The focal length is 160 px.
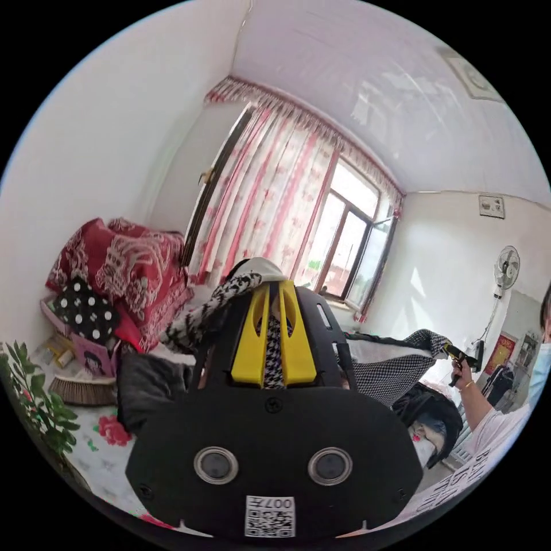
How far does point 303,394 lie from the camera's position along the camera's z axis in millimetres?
49

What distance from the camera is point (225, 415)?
4.1 centimetres

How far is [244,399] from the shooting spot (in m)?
0.047

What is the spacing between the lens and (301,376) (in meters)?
0.062

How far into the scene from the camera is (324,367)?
64 millimetres
